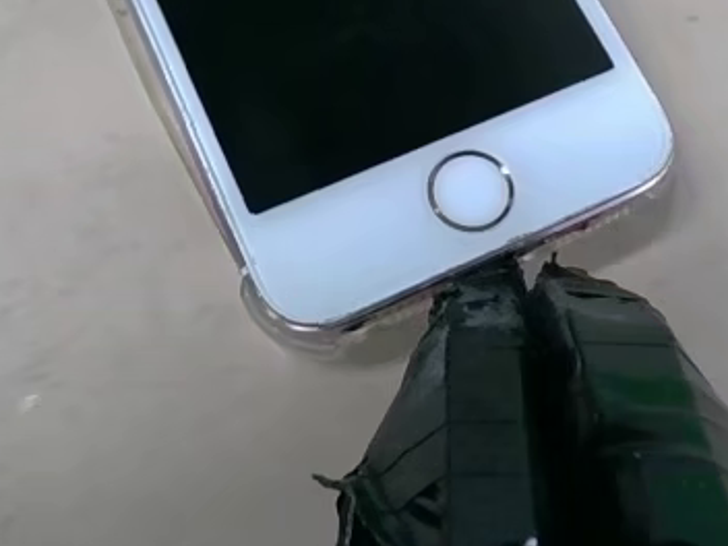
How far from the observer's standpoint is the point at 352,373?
106 mm

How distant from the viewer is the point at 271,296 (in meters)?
0.102

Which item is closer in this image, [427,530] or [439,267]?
[427,530]

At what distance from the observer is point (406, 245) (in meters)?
0.102

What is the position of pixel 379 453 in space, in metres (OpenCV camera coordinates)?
(0.001, 0.015, 0.069)

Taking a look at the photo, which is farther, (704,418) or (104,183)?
(104,183)

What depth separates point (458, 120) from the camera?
0.345 feet

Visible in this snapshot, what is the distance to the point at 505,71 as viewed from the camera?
10.7 cm

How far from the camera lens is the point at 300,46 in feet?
0.353

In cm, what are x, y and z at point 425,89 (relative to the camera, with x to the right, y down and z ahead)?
(0.8, -2.4, 10.6)

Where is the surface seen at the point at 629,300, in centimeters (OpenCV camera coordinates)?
(2.7, 0.3, 8.0)

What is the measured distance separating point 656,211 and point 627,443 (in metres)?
0.057

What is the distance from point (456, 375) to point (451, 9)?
0.059 metres

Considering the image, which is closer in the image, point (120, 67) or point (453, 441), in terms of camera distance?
point (453, 441)

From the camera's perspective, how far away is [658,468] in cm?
6.0

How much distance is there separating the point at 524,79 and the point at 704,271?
0.118 feet

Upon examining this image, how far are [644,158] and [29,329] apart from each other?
0.083m

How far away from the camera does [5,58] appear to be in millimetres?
118

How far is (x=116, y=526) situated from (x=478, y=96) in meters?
0.070

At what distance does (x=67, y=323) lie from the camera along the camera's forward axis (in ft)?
0.357
